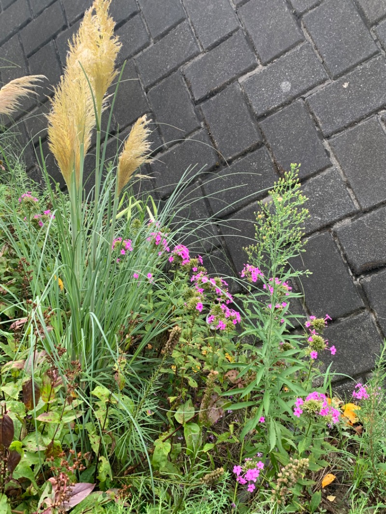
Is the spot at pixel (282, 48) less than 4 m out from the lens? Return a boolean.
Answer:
true
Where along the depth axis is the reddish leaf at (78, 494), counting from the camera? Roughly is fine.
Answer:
1.2 m
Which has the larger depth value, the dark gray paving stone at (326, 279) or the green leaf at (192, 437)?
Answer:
the dark gray paving stone
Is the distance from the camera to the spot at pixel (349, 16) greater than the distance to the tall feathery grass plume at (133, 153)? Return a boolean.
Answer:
true
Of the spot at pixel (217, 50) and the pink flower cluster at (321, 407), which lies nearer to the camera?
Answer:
the pink flower cluster at (321, 407)
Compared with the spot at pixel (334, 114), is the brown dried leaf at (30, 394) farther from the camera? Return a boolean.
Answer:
false
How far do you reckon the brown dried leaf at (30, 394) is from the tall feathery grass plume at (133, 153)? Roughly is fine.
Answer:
0.6 m
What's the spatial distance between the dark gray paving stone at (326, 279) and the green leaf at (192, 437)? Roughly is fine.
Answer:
0.7 m
